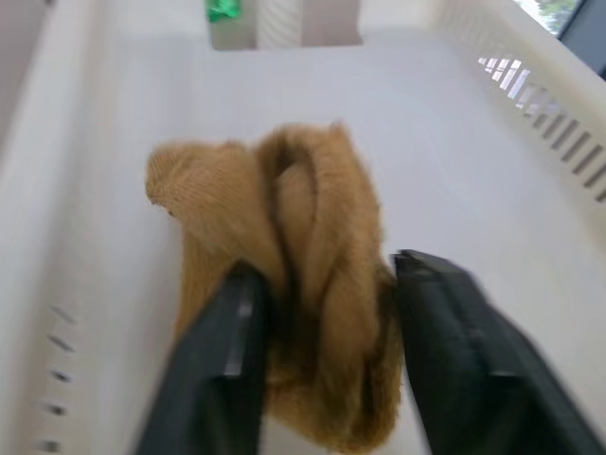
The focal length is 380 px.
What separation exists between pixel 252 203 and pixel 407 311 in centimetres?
4.1

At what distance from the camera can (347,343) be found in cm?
7.6

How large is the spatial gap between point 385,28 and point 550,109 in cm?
13.4

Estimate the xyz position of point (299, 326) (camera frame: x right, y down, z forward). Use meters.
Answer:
(0.000, 0.022, 0.084)

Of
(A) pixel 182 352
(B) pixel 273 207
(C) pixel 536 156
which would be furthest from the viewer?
(C) pixel 536 156

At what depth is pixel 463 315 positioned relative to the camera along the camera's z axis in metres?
0.066

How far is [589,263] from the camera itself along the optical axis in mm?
171

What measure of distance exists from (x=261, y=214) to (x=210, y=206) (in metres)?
0.011

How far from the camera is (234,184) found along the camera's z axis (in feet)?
0.276

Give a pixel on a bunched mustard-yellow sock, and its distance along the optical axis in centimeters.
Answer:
[283,276], 8.3 centimeters

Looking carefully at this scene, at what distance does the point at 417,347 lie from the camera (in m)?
0.073

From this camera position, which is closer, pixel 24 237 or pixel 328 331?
pixel 328 331

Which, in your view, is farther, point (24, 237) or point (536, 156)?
point (536, 156)

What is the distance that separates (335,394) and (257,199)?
4.6 cm

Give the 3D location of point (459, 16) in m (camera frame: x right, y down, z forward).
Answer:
(0.113, -0.147, 0.257)

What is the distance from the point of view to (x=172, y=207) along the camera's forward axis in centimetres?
8.7

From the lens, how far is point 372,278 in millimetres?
79

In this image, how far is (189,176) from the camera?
0.088 metres
